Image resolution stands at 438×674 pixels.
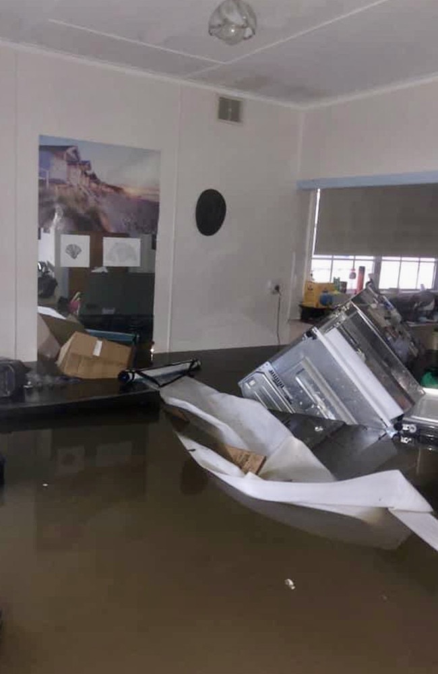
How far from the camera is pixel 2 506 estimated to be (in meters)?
1.42

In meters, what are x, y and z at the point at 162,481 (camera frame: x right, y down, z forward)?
(-0.16, 0.40, 1.62)

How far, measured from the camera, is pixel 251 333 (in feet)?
12.5

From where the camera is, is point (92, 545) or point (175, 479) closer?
point (92, 545)

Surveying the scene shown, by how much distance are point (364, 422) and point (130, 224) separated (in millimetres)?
1784

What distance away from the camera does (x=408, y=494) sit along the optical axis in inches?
57.6

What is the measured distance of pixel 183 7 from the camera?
219 centimetres

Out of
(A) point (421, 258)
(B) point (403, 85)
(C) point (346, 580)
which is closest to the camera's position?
(C) point (346, 580)

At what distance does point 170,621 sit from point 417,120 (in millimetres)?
2827

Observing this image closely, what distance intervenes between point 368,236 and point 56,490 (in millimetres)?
2959

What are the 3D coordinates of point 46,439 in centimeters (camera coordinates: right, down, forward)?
(-55, 33, 187)

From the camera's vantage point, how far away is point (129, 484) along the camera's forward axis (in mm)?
1588

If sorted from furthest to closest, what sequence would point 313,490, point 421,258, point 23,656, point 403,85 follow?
point 421,258, point 403,85, point 313,490, point 23,656

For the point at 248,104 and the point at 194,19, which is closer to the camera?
the point at 194,19

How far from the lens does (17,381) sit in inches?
84.4

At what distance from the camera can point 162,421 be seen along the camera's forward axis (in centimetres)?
212

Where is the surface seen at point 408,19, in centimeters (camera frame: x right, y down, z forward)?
(72, -120, 221)

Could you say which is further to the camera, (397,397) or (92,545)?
(397,397)

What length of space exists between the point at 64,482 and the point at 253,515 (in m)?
0.52

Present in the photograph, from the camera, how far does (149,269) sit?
3350mm

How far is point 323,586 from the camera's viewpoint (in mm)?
1179

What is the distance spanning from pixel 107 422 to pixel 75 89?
1.82 metres

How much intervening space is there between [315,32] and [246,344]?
1.92 meters
